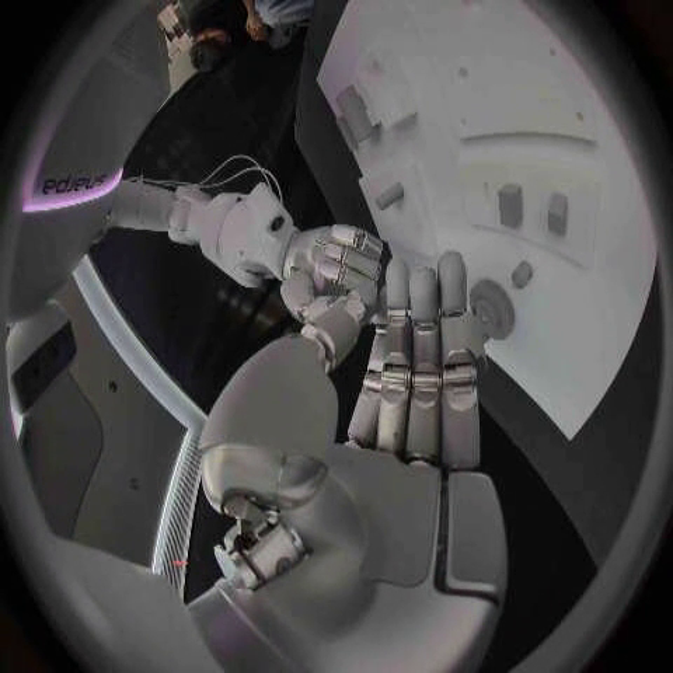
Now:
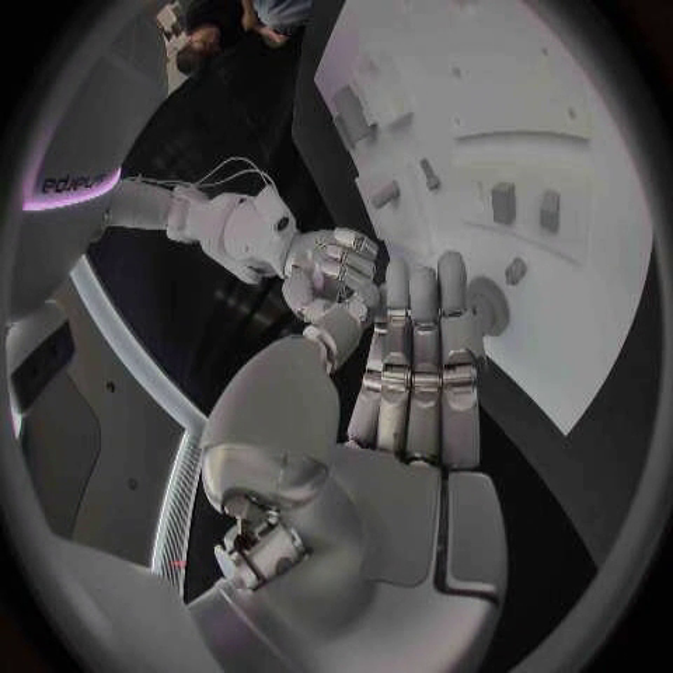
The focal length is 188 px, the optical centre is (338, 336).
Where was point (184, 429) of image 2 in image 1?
[186, 429]
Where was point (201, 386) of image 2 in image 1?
[202, 385]
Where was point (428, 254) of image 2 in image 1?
[433, 256]
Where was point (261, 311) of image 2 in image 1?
[263, 312]
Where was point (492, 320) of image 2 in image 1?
[498, 323]
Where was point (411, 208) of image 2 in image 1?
[415, 209]
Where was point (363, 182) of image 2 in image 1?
[367, 183]
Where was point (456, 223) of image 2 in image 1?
[461, 225]
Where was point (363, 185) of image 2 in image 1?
[367, 186]
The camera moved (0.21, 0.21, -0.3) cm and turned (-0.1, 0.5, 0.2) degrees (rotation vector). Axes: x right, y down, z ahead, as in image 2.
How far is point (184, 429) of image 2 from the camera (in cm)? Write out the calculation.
Same point in image 1: (186, 429)
Lens distortion: too large to triangulate
Depth ≈ 137.2 cm
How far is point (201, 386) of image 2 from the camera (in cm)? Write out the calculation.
Same point in image 1: (202, 385)
Lens distortion: too large to triangulate
Depth ≈ 154.3 cm
